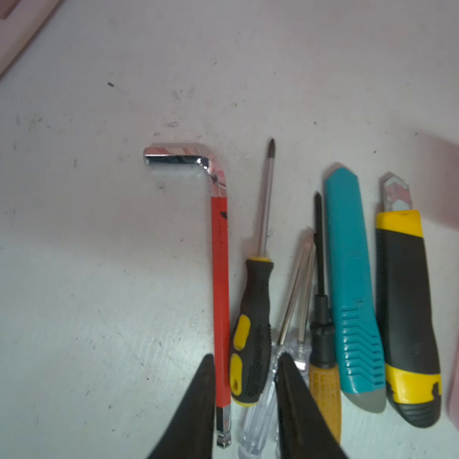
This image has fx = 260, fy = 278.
Prompt: Which is it in the photo: is the yellow-black utility knife @ (407, 318) to the left or to the right of the amber-handled screwdriver @ (323, 381)?
Response: right

Prompt: Which way, left or right, should the amber-handled screwdriver @ (323, 381) be dragged across the image to reach the red-sleeved hex key?
Response: left

Prompt: Which sideways move, left or right, lines the gripper up with the teal utility knife @ (352, 278)?
Response: right

Prompt: If the gripper moves 0.018 meters forward, will its fingertips overshoot the amber-handled screwdriver @ (323, 381)?
Response: No

Prompt: which direction does the teal utility knife @ (352, 278) need to be dragged to reach the black-and-yellow screwdriver @ (252, 330), right or left?
Response: left

Prompt: Relative to the amber-handled screwdriver @ (323, 381), is the red-sleeved hex key up or down in the image?
Response: up

